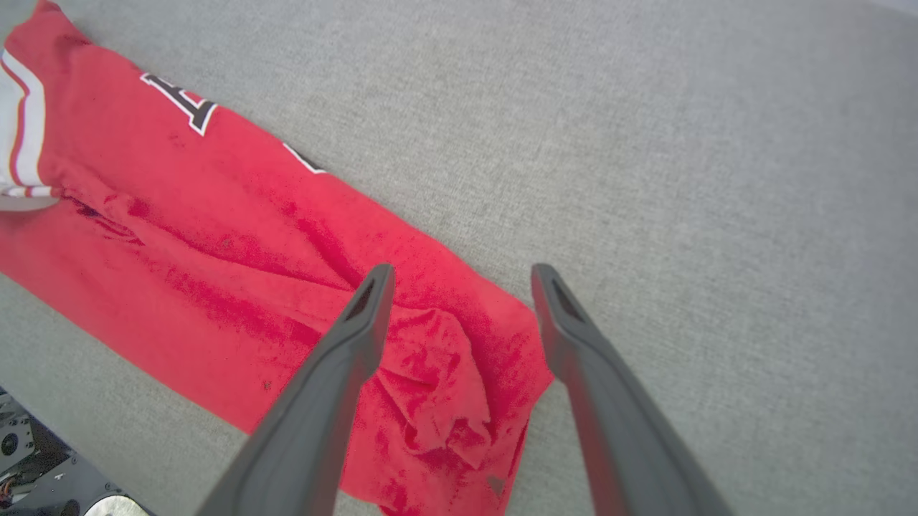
**7.7 centimeters of clearance, enough for the crumpled hem at (430, 388)?**
yep

**Can u tell how long the crumpled hem at (430, 388) is**
6.3 centimeters

